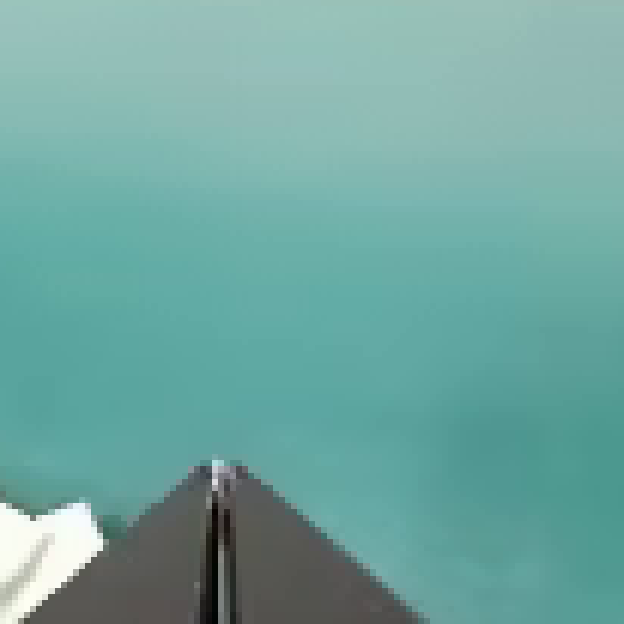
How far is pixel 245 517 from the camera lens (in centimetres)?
14.9

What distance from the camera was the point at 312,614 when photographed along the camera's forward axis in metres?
0.124

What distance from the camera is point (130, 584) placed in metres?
0.130

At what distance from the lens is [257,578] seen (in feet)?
0.439

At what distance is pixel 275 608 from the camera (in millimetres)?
126

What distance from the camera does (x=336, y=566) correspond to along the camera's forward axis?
0.445 feet
